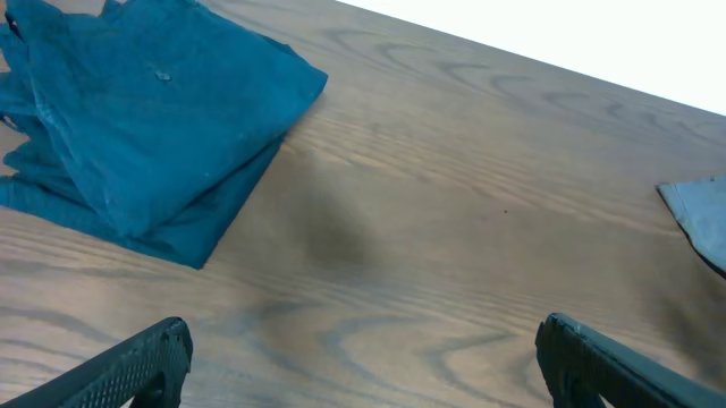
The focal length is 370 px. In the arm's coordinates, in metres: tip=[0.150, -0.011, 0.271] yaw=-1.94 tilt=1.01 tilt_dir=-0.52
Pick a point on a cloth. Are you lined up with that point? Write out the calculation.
Cloth: at (154, 96)
Where the gripper would land, going straight down: (284, 396)
Offset right in the image ≈ -0.168 m
Offset up in the image ≈ 0.261 m
Image right, in the arm's axes = (cos(yaw), sin(yaw)) = (cos(-1.94), sin(-1.94)) = (-0.361, -0.933)
Image up, in the arm's axes = (-sin(yaw), cos(yaw)) = (0.933, -0.361)
Move = offset right × image right + offset up × image up = -0.168 × (-0.361, -0.933) + 0.261 × (0.933, -0.361) = (0.304, 0.063) m
New position = tip + move = (0.150, -0.011) + (0.304, 0.063) = (0.454, 0.052) m
Length of the move = √(0.304² + 0.063²) = 0.310 m
Lined up (within 0.02 m)? 0.310 ≥ 0.02, so no
